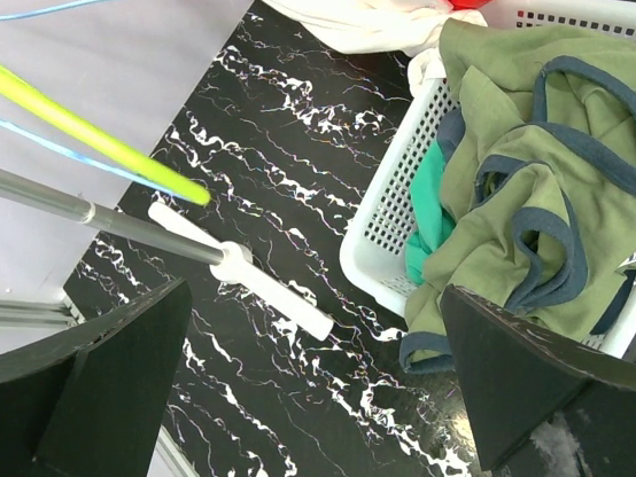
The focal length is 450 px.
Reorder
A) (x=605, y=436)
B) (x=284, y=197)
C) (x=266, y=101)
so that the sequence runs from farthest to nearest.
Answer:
(x=266, y=101) → (x=284, y=197) → (x=605, y=436)

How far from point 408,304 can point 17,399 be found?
1.265ft

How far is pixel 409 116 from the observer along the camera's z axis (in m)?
0.474

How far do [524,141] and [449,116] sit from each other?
0.521 feet

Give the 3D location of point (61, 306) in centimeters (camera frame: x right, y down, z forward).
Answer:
(-46.8, 12.4, 81.3)

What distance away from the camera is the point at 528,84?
40.2 centimetres

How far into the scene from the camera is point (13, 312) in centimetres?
73.8

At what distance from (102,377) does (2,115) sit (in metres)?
0.651

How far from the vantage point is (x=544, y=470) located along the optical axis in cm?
7.6

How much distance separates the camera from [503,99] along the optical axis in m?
0.382

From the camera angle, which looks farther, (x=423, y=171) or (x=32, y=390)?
(x=423, y=171)

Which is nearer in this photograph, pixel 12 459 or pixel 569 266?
pixel 12 459

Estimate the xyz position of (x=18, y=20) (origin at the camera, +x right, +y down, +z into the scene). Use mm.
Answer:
(-365, -267, 540)

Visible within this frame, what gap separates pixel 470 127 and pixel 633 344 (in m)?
0.270

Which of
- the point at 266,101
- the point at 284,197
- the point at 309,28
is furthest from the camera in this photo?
the point at 266,101

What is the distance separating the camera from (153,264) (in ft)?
2.391

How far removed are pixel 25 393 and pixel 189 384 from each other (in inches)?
24.74

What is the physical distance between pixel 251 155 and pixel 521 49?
40.6 centimetres

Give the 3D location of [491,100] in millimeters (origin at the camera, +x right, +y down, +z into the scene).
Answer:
(152, -121, 387)

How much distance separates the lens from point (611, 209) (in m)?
0.316

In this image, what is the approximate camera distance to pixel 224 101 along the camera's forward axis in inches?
29.13

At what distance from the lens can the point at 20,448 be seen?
65 millimetres

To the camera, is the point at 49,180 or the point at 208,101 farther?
the point at 208,101
